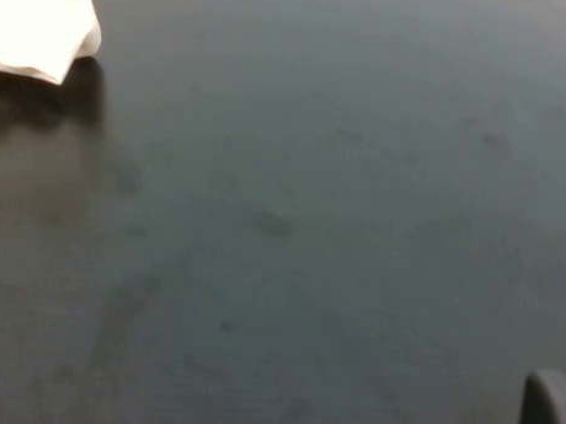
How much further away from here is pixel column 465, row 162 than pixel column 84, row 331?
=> 9.7 cm
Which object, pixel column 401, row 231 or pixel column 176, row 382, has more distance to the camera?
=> pixel column 401, row 231
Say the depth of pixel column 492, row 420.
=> 24.1 cm
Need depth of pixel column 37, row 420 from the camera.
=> 21.8 cm
